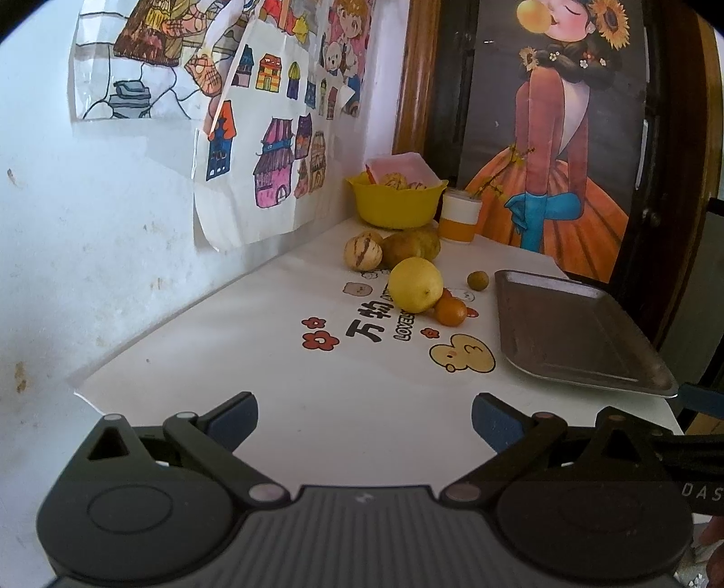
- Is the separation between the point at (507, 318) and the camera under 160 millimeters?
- no
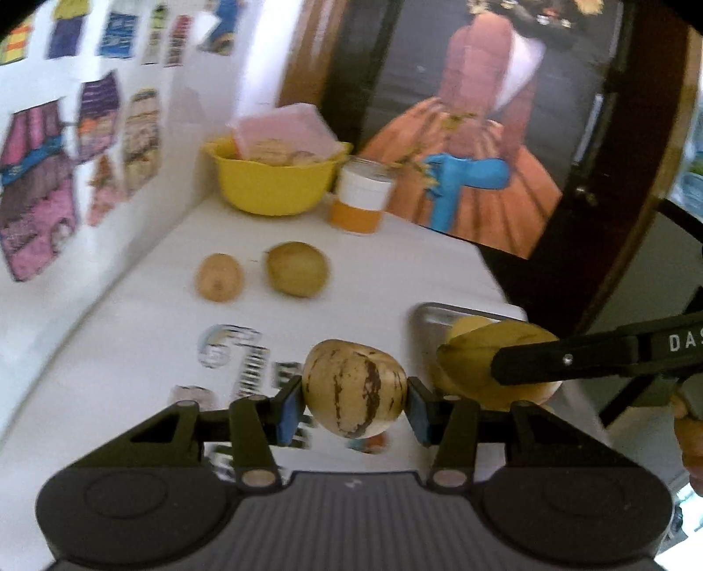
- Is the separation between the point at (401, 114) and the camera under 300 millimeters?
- no
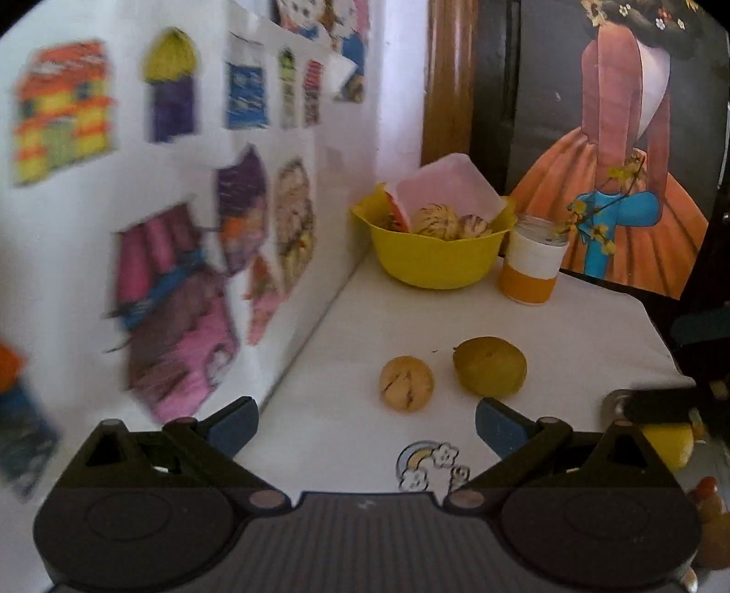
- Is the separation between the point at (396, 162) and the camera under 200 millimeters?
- no
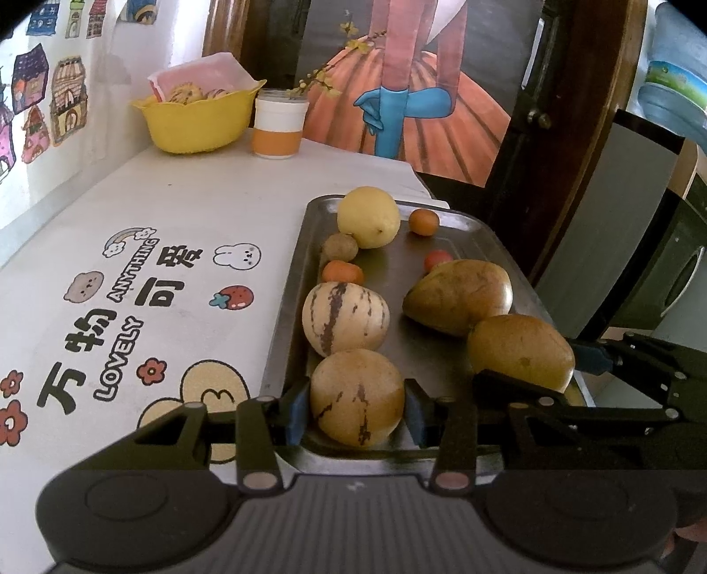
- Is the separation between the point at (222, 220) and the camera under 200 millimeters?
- no
